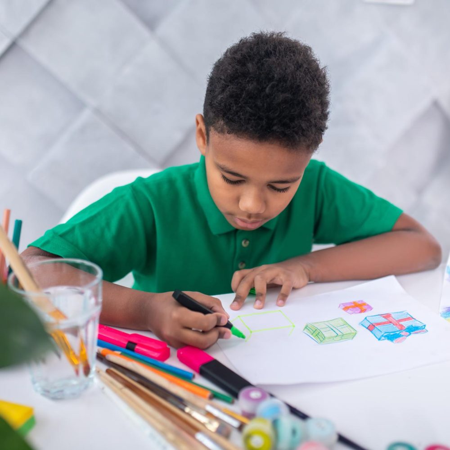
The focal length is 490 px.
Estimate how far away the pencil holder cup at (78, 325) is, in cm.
39.5
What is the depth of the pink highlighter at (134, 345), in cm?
47.3
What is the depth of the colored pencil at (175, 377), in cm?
39.9
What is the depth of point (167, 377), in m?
0.406
